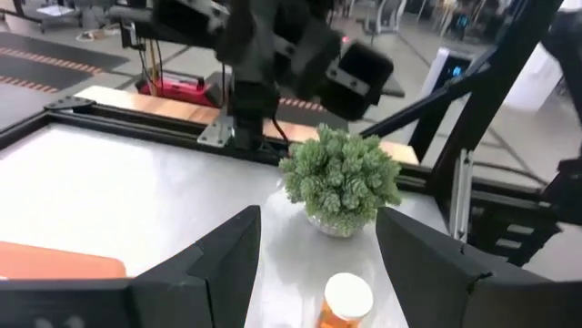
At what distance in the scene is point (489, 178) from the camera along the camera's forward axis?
1.927 ft

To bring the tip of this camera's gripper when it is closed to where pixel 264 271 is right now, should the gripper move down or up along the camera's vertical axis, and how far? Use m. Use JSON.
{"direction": "down", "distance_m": 0.107}

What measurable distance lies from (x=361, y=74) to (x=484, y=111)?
0.981ft

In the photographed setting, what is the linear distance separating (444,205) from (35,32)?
421.9 centimetres

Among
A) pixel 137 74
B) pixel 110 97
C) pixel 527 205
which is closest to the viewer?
pixel 527 205

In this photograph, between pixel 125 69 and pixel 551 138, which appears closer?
pixel 125 69

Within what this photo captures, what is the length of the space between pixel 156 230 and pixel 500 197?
0.583m

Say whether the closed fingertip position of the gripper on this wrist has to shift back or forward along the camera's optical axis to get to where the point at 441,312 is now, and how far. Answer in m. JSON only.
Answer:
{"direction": "back", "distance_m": 0.041}

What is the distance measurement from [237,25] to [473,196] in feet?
1.668

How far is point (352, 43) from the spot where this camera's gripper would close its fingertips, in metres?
0.176

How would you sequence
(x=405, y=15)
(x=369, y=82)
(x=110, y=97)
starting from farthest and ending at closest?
1. (x=405, y=15)
2. (x=110, y=97)
3. (x=369, y=82)

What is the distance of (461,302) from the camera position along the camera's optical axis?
6.2 cm

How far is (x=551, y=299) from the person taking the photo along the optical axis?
0.140 ft

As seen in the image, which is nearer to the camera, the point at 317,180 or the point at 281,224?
the point at 317,180

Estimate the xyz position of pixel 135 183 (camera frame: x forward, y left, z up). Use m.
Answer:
(0.443, 0.238, -0.025)

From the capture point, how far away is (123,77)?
2540mm

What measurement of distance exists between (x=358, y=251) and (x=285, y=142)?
0.838 ft

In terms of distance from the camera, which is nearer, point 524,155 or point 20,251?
point 20,251

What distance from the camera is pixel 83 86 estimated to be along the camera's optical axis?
231.7cm

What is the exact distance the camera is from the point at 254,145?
0.534 m

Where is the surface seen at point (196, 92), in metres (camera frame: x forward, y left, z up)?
(1.722, 0.567, 0.435)

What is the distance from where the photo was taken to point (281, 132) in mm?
556

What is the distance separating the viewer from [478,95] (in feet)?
1.396

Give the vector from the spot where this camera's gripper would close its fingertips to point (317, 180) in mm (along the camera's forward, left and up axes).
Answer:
(241, -18, 3)

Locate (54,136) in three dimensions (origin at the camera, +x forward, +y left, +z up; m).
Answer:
(0.504, 0.415, 0.053)

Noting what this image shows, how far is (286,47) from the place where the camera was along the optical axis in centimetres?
23.6

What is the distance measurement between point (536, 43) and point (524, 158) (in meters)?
2.878
